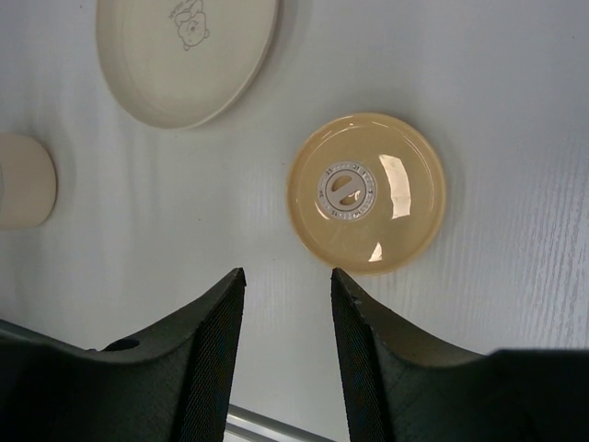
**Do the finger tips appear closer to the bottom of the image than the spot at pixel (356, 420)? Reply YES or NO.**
NO

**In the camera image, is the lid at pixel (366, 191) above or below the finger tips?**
above

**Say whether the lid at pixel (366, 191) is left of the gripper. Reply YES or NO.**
NO

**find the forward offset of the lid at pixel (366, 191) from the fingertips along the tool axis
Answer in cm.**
10.3 centimeters

